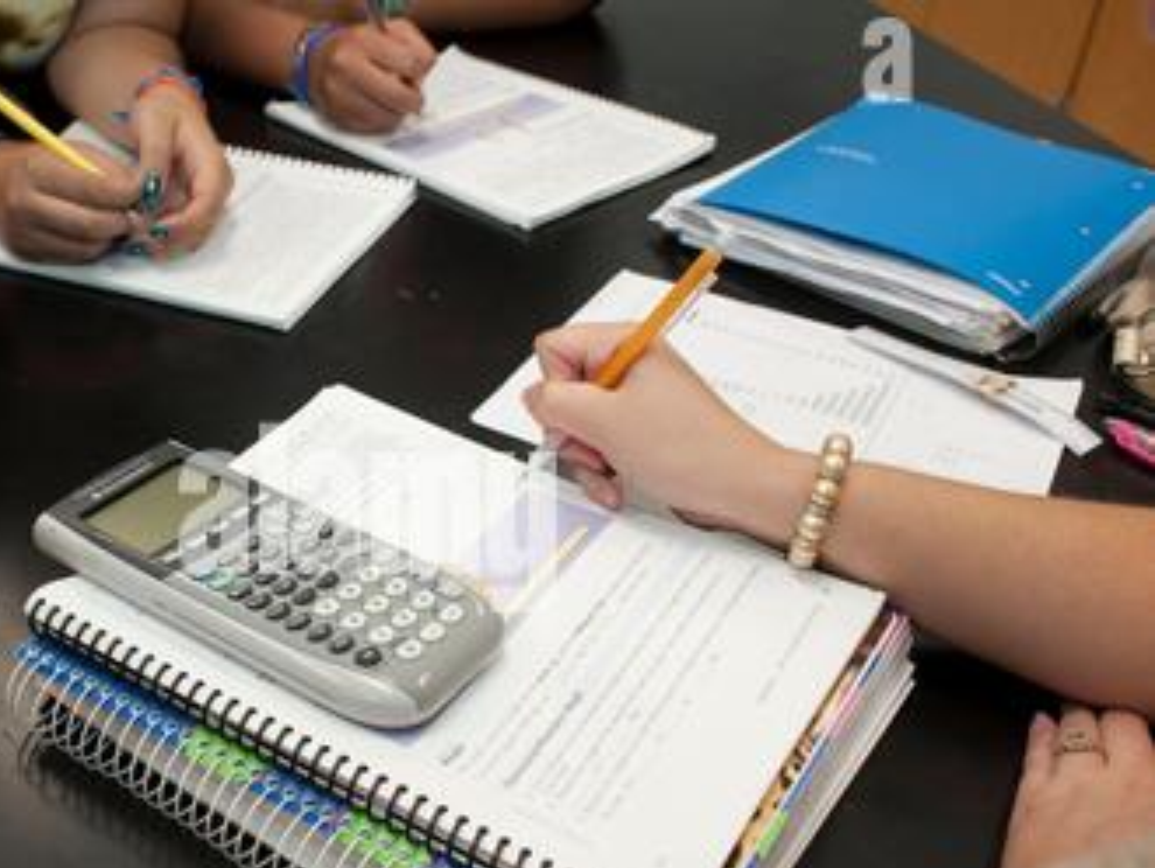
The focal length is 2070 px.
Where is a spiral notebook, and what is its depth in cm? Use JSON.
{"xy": [516, 768], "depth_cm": 73.8}
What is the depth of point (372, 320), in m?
1.016
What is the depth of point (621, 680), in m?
0.770
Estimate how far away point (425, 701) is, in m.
0.743
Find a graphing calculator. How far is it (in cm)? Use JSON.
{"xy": [278, 586], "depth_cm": 78.5}
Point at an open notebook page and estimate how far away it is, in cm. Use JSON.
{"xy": [579, 663], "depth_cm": 77.6}
